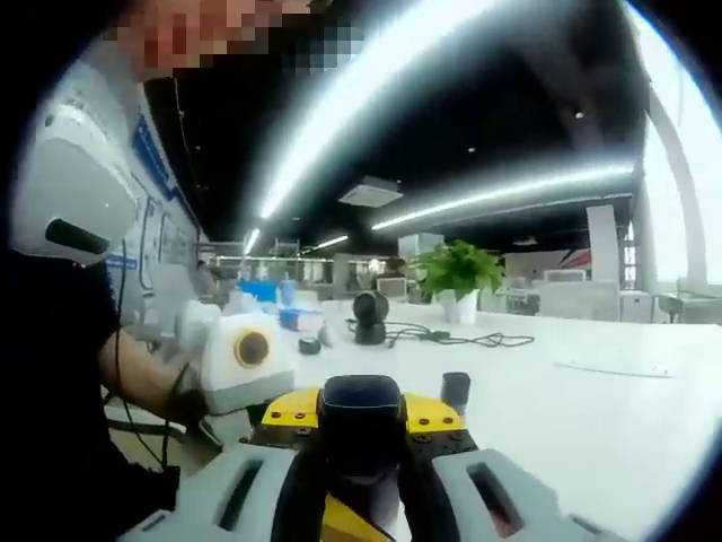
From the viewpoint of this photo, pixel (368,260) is 5.29 m away.
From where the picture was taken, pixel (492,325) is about 0.73 m away.
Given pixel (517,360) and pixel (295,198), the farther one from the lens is pixel (295,198).
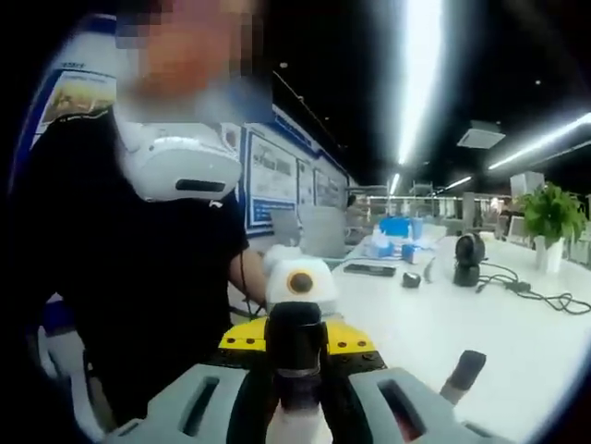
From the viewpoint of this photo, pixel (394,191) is 4.97 m away.
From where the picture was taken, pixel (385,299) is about 0.38 m away.
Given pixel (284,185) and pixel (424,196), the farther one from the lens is pixel (424,196).
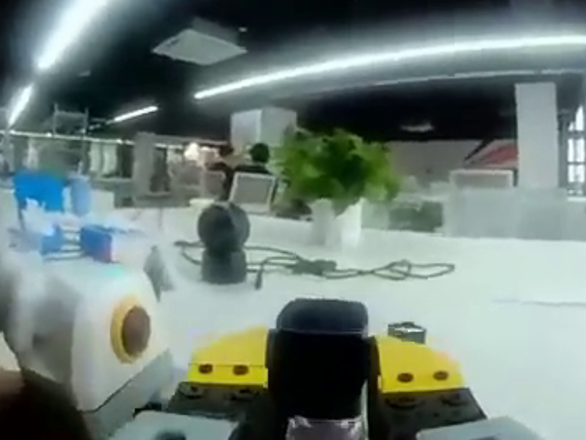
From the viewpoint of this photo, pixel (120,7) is 2.75 m away.
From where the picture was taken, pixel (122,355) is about 0.13 m away.
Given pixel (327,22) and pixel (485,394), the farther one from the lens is pixel (327,22).
